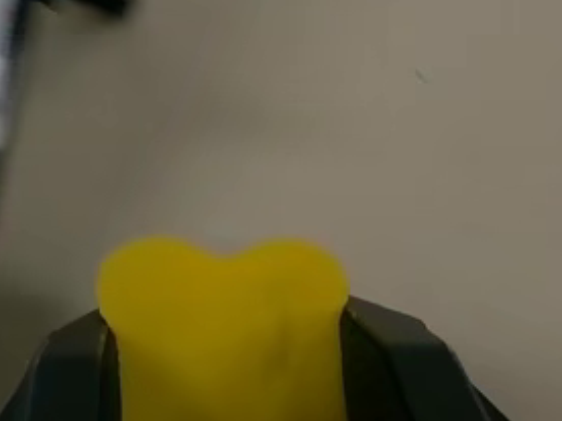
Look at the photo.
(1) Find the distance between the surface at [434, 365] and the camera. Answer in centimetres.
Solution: Estimated at 8.2 centimetres.
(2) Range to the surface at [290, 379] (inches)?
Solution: The camera is 3.6 inches from the surface at [290, 379].
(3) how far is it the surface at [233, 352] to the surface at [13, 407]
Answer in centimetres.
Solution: 2.8 centimetres
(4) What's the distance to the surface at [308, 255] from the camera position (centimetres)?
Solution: Depth: 10.3 centimetres.
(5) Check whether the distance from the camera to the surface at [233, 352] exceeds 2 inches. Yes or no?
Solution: yes
